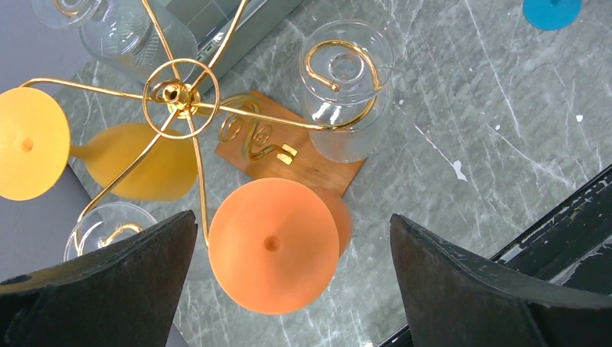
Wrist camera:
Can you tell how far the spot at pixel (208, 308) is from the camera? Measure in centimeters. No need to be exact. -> 54 cm.
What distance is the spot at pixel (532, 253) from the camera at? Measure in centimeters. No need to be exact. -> 47 cm.
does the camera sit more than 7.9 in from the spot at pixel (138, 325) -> Nope.
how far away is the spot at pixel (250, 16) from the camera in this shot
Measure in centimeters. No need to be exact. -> 47 cm.
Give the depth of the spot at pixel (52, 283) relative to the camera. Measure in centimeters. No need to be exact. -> 7 cm.
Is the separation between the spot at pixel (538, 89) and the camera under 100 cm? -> Yep.
